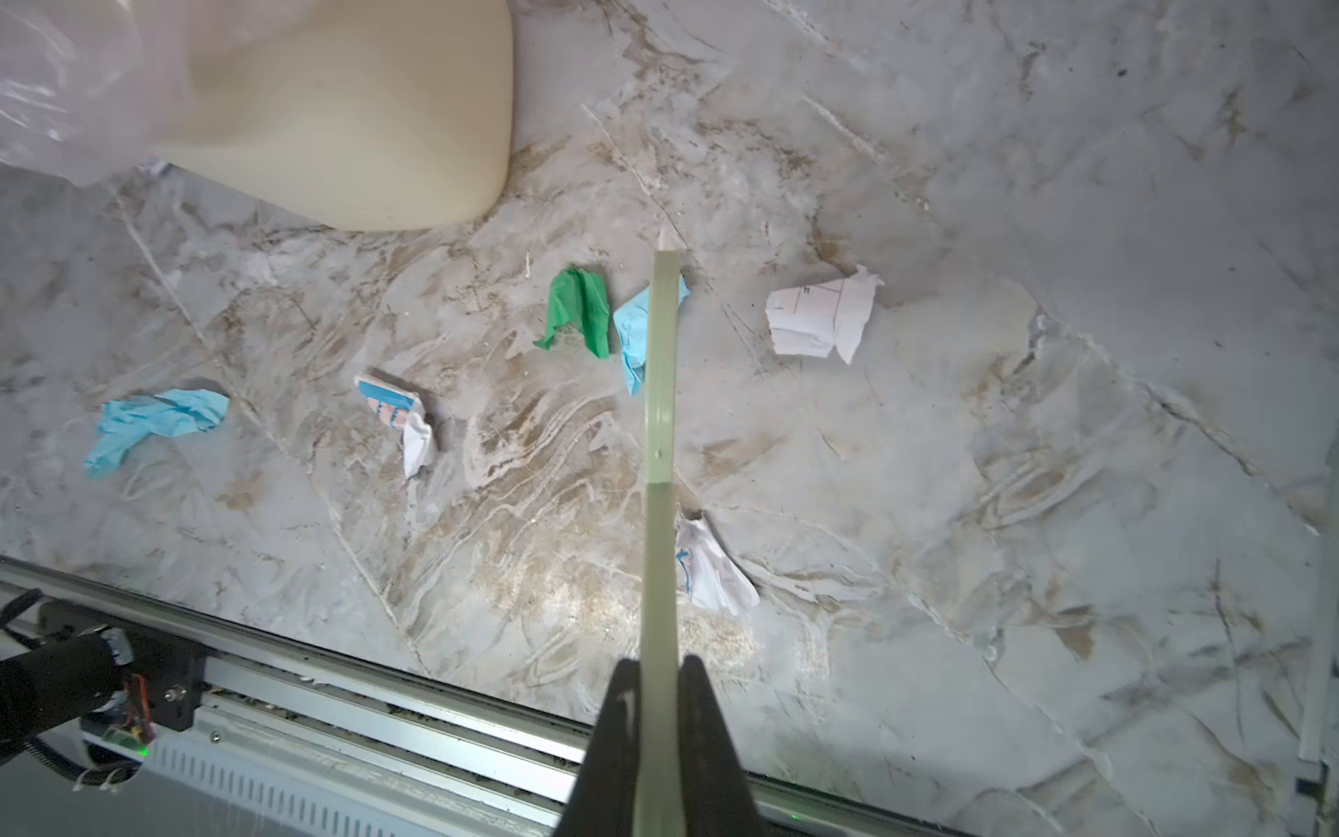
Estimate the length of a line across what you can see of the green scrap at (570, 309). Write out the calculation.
Actual size ≈ 4.3 cm
Opposite edges: (548, 306), (610, 315)
Apparent size = √((610 − 548)² + (315 − 306)²) = 63 px
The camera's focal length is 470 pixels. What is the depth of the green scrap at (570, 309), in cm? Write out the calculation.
Distance from the camera = focal length × actual size ÷ apparent size = 470 × 4.3 ÷ 63 = 32.1 cm
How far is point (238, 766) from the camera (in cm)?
40.5
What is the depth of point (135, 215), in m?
0.450
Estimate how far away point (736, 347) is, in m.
0.322
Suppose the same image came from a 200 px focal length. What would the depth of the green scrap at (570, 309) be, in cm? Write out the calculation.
Distance from the camera = focal length × actual size ÷ apparent size = 200 × 4.3 ÷ 63 = 13.7 cm
